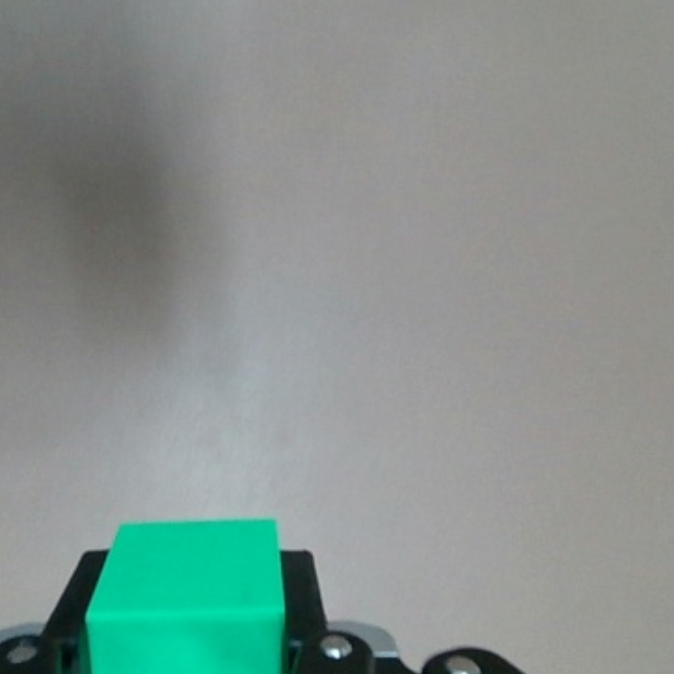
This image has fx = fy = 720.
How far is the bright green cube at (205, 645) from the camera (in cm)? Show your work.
Real size ≈ 3.4 cm
Endpoints: (88, 645), (283, 645)
Size in pixels = 283 − 88 = 195 px
Depth = focal length × real size ÷ size in pixels = 720 × 3.4 ÷ 195 = 12.6 cm
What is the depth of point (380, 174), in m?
0.353
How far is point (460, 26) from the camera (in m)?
0.351
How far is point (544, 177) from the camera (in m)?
0.362
